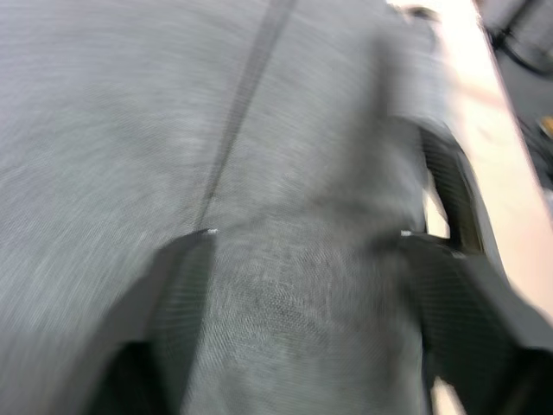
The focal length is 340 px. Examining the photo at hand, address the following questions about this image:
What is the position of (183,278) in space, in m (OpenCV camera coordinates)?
(-0.021, 0.016, 0.075)

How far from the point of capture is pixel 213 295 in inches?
3.78

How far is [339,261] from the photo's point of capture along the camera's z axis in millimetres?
105

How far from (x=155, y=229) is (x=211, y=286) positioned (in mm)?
23

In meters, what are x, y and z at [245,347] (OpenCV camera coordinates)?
(-0.008, 0.038, 0.091)

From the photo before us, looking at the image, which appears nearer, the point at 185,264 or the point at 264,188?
the point at 185,264

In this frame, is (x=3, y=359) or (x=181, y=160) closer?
(x=3, y=359)

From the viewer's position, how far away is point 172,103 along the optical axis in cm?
12.3

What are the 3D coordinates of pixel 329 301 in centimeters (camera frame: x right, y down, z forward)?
(1.5, 2.8, 9.9)

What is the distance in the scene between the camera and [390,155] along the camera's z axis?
128mm

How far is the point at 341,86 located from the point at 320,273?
87mm

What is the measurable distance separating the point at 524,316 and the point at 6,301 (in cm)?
11.3

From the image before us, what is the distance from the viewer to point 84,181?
0.329 feet

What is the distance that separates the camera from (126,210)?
0.099m

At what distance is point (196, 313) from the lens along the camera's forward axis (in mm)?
85

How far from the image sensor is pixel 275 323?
0.312ft

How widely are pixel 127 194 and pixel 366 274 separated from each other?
0.250ft

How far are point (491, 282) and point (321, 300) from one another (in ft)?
0.146

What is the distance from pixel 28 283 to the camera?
83 mm

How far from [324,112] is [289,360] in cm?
9.3
